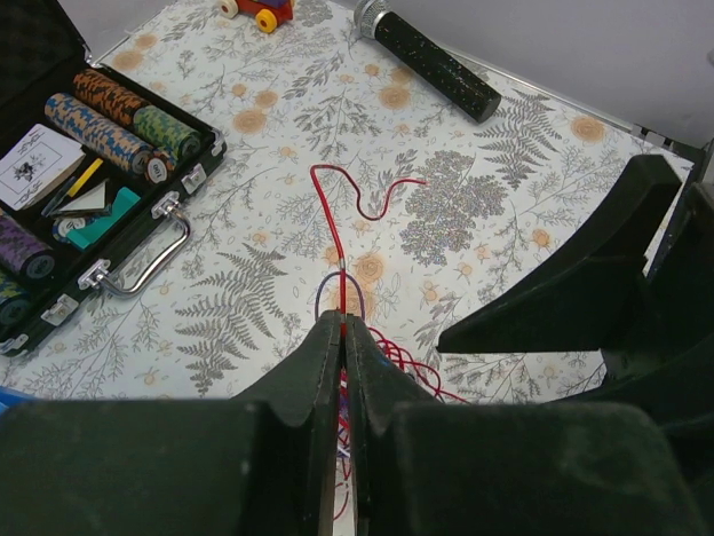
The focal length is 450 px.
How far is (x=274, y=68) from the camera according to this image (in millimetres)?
582

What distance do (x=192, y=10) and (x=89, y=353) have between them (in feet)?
1.625

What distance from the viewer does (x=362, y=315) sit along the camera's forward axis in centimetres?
43.7

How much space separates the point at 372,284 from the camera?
452 millimetres

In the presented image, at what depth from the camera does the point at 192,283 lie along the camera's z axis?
446 mm

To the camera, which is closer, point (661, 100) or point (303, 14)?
point (661, 100)

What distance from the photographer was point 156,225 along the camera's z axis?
18.29 inches

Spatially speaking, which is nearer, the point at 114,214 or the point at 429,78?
the point at 114,214

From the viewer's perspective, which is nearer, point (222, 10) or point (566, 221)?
point (566, 221)

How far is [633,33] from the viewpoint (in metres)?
0.510

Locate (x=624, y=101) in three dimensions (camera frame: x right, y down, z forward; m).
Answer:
(0.340, -0.212, 0.573)

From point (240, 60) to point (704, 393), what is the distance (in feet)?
2.001

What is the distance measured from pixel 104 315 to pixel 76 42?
1.091 feet

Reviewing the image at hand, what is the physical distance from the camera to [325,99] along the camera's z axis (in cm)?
56.0

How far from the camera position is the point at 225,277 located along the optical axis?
451mm

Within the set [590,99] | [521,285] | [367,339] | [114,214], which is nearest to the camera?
[367,339]

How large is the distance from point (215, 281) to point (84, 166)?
0.654ft

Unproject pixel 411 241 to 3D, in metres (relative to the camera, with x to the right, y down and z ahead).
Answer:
(0.057, -0.028, 0.475)

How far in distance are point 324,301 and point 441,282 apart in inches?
4.68

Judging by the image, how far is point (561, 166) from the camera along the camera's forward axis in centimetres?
52.2

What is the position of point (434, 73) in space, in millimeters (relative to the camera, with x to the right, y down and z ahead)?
(94, -236, 548)

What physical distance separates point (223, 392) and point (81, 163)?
299mm

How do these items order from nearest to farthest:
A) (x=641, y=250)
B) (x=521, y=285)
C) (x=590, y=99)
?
(x=641, y=250) < (x=521, y=285) < (x=590, y=99)
